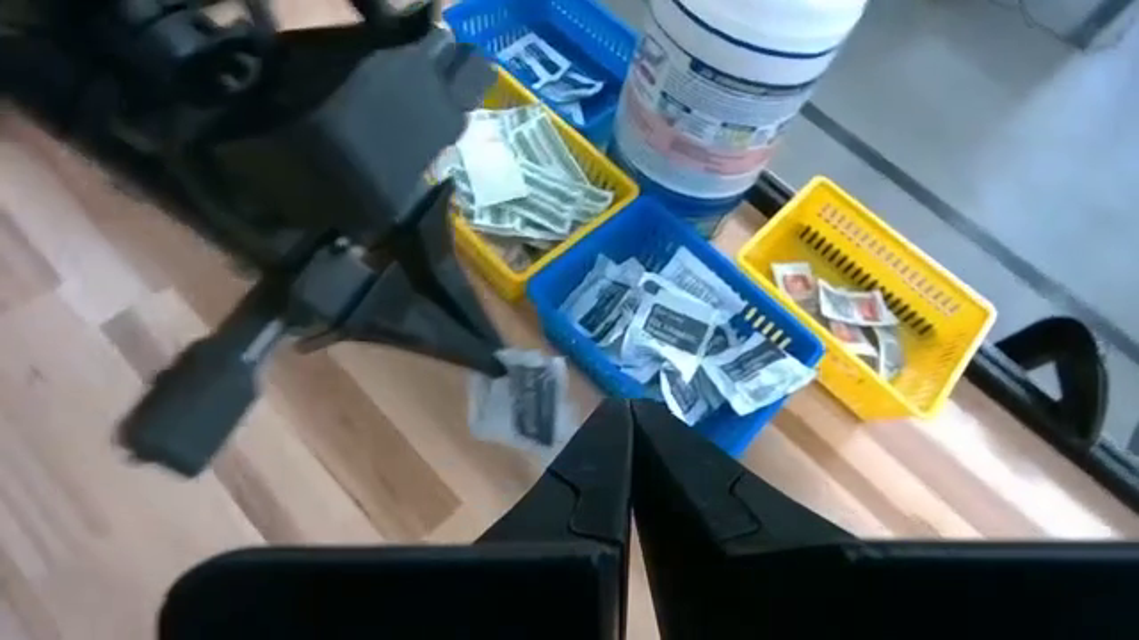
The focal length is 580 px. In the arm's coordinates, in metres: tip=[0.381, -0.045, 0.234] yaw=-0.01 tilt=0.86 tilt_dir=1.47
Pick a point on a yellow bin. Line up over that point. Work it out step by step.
Yellow bin: pixel (533, 187)
Going straight down, the gripper lands at: (553, 559)
Offset right in the picture ≈ -0.023 m
Offset up in the picture ≈ 0.224 m
Picture right, in the arm's axes = (cos(yaw), sin(yaw)) = (cos(-0.01), sin(-0.01)) = (1.000, -0.010)
Picture up, in the arm's axes = (-sin(yaw), cos(yaw)) = (0.010, 1.000)
Move = offset right × picture right + offset up × picture up = -0.023 × (1.000, -0.010) + 0.224 × (0.010, 1.000) = (-0.021, 0.224) m
New position = tip + move = (0.381, -0.045) + (-0.021, 0.224) = (0.360, 0.179) m
Length of the move = √((-0.021)² + 0.224²) = 0.225 m
Lined up to begin with (within 0.02 m)? 0.225 ≥ 0.02, so no
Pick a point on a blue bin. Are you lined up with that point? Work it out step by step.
Blue bin: pixel (686, 338)
Going straight down, the gripper lands at: (553, 559)
Offset right in the picture ≈ 0.072 m
Offset up in the picture ≈ 0.117 m
Picture right, in the arm's axes = (cos(yaw), sin(yaw)) = (cos(-0.01), sin(-0.01)) = (1.000, -0.010)
Picture up, in the arm's axes = (-sin(yaw), cos(yaw)) = (0.010, 1.000)
Move = offset right × picture right + offset up × picture up = 0.072 × (1.000, -0.010) + 0.117 × (0.010, 1.000) = (0.073, 0.116) m
New position = tip + move = (0.381, -0.045) + (0.073, 0.116) = (0.454, 0.071) m
Length of the move = √(0.073² + 0.116²) = 0.137 m
Lined up (within 0.02 m)? 0.137 ≥ 0.02, so no
